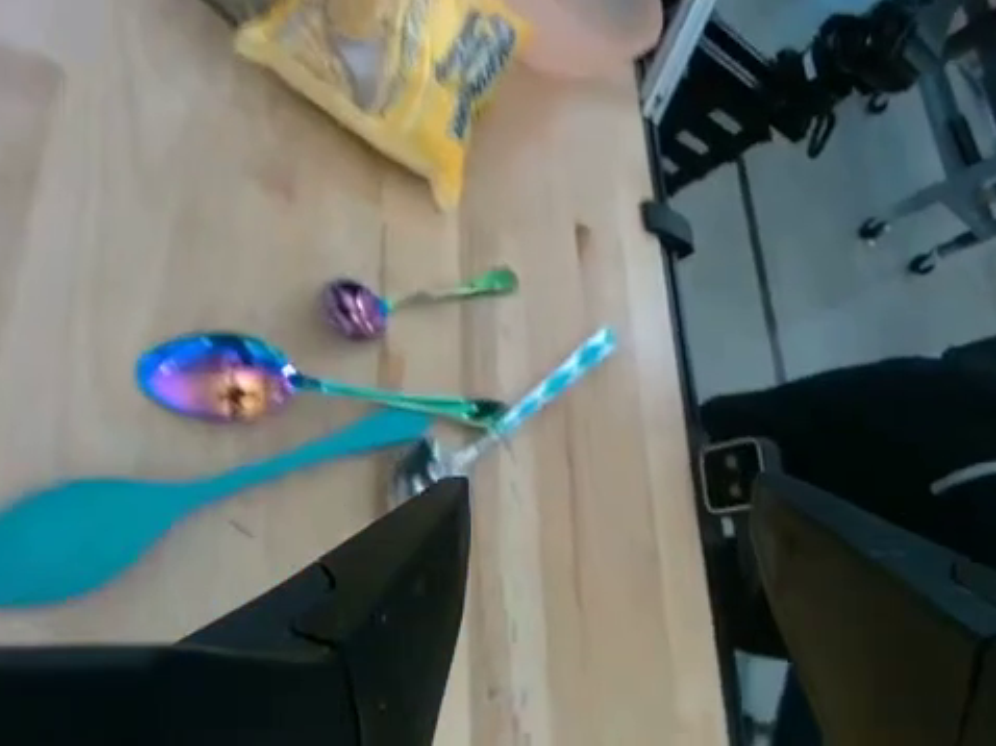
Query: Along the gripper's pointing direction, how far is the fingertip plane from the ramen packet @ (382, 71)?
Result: 25.9 centimeters ahead.
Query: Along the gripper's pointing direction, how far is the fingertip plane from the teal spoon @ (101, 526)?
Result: 8.9 centimeters ahead.
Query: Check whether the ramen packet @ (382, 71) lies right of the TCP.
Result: No.
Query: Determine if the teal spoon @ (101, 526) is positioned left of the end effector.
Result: Yes.
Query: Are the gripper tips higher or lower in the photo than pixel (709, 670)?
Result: In the photo, the gripper tips appear higher than pixel (709, 670).
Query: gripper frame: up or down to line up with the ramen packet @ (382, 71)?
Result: You'd move up.
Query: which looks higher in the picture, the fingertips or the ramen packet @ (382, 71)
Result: In the picture, the ramen packet @ (382, 71) appears higher than the fingertips.
